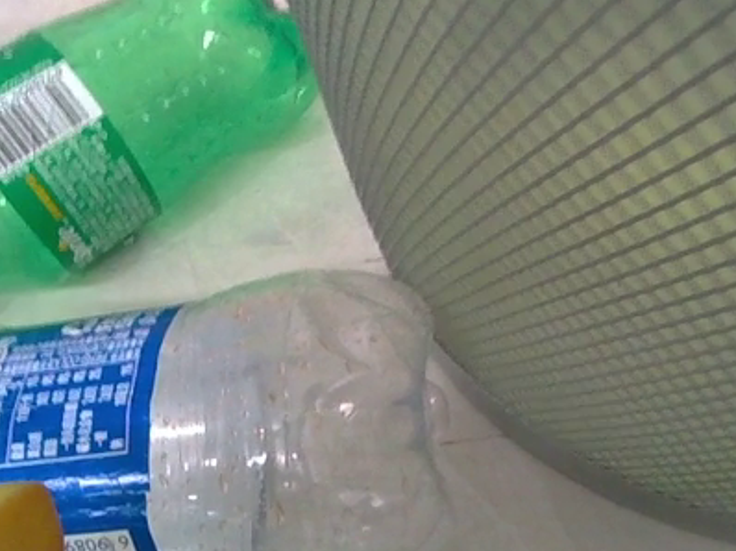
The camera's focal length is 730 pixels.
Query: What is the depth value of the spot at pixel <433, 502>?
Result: 4.9 inches or so.
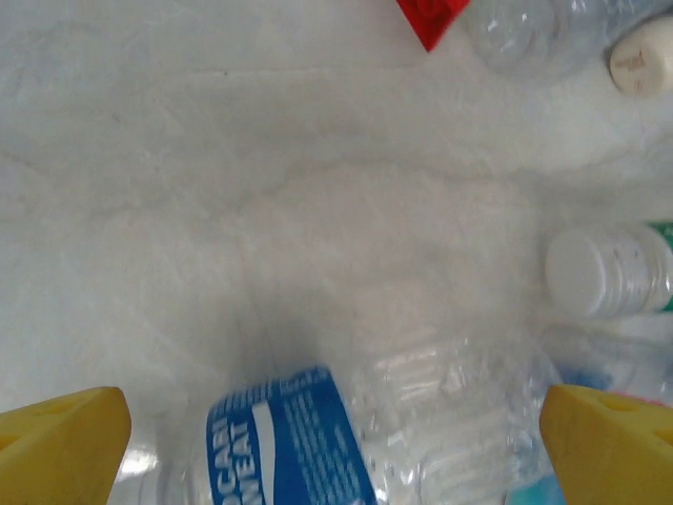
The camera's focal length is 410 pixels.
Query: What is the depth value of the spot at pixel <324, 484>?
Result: 4.8 inches or so.
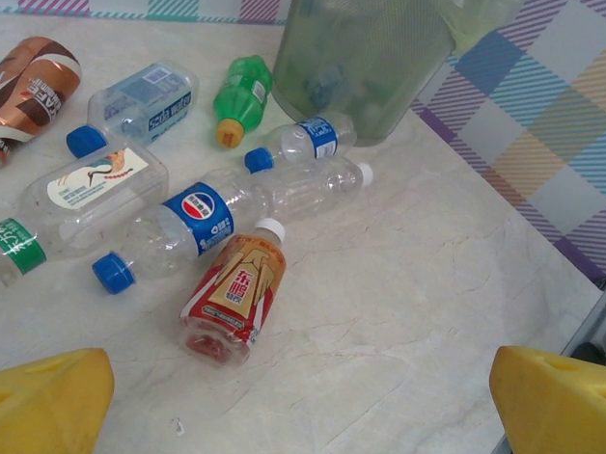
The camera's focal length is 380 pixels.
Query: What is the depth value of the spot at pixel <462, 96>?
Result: 28.2 inches or so.
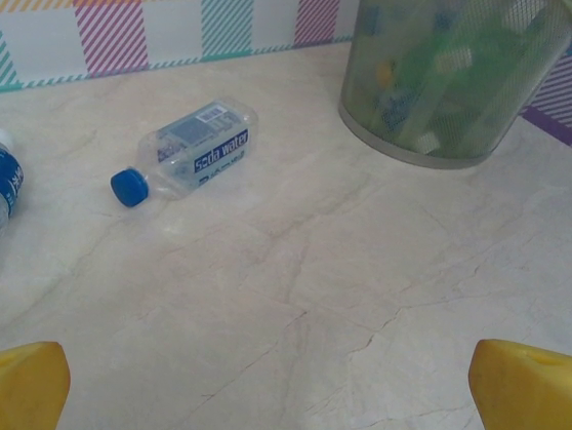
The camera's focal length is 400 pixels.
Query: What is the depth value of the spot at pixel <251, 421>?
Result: 10.3 inches or so.
